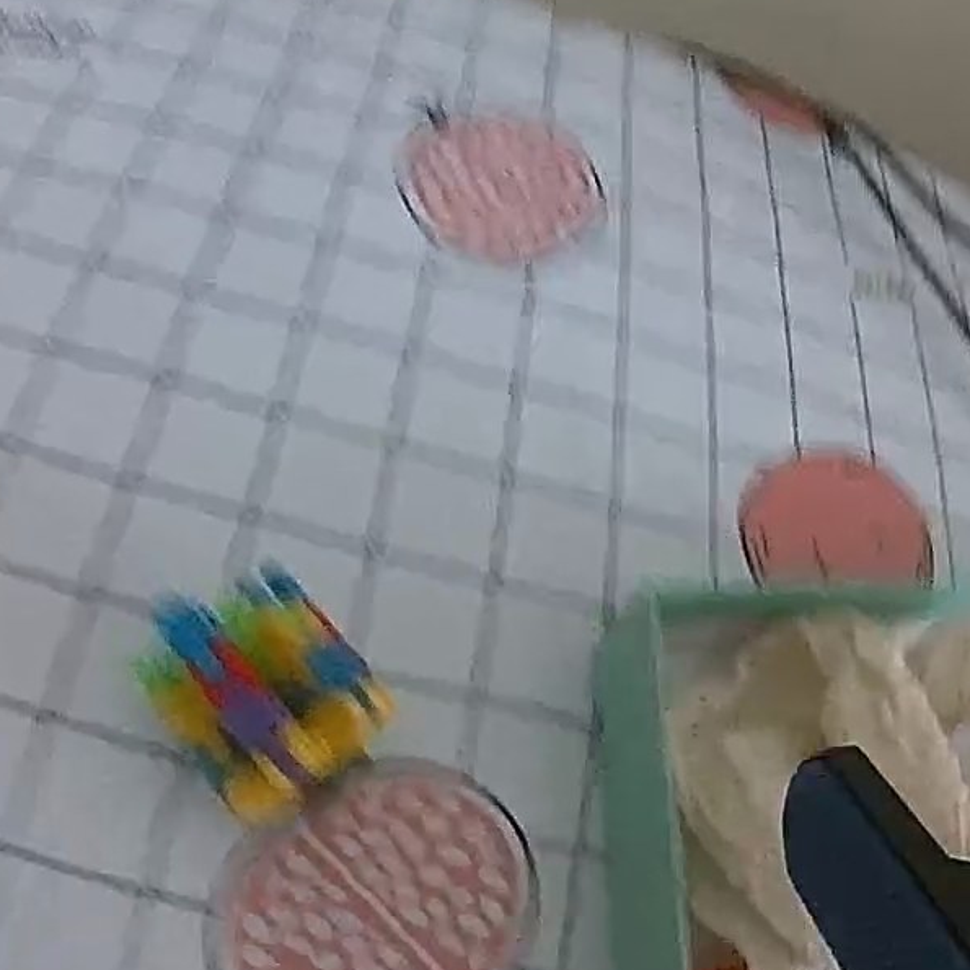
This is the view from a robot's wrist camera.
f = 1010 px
Prompt: Tell me the width of the multicoloured plastic block toy in the real world. Roughly is fine.
Response: 0.04 m

